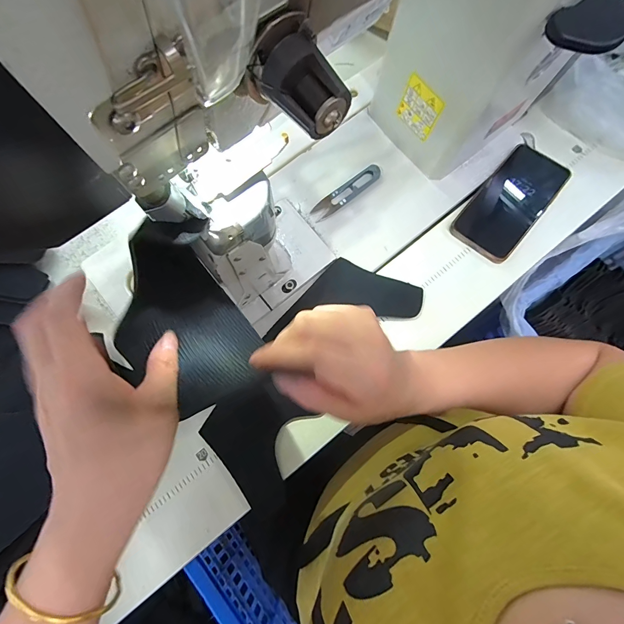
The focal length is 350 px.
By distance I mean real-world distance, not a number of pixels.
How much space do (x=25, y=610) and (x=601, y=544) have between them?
0.284 metres

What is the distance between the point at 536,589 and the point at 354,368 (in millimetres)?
138

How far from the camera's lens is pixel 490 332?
0.644 meters

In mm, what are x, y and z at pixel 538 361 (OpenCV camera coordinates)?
(213, 46, 329)

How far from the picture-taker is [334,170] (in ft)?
1.451

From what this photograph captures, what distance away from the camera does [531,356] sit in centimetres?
33.2

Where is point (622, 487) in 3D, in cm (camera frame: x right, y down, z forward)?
(16.2, 9.2, 18.3)

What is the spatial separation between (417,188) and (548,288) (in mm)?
312

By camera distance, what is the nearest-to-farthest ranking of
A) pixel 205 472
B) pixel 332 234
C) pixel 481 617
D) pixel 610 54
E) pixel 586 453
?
pixel 481 617, pixel 586 453, pixel 205 472, pixel 332 234, pixel 610 54

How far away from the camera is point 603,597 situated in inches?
6.17

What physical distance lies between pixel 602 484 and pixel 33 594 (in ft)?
0.973

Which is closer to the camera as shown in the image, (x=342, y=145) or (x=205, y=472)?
(x=205, y=472)

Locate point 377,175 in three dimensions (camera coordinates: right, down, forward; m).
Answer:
(0.082, -0.171, 0.439)

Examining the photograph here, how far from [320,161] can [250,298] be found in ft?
0.657

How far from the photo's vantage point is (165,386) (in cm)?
22.2

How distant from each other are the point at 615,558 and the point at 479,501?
0.063m

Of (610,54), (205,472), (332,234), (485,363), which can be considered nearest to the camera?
(485,363)

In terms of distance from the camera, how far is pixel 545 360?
0.330 meters

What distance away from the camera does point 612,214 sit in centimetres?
54.2

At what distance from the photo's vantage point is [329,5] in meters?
0.112

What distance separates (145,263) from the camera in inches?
10.46

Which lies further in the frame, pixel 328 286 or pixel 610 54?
pixel 610 54

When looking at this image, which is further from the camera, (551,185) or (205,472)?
(551,185)
